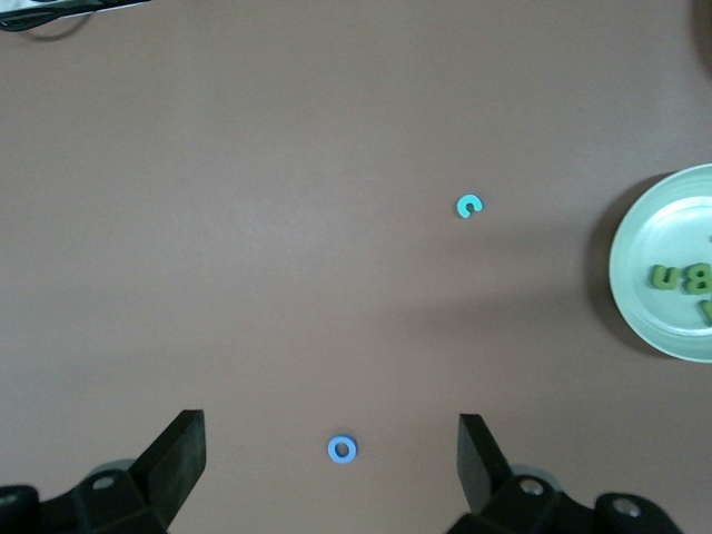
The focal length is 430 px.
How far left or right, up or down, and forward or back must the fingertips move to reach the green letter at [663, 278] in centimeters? Right by 32.6 cm, then up by 3.0 cm, then forward by 28.5 cm
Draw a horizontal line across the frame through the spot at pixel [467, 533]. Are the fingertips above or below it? Above
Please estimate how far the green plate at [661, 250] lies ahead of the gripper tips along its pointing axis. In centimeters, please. Around 28.6 cm
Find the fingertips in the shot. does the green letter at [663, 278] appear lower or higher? Higher
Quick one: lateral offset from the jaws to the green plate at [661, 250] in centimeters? Right by 32.3 cm
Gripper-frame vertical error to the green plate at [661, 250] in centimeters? Up by 5.9 cm
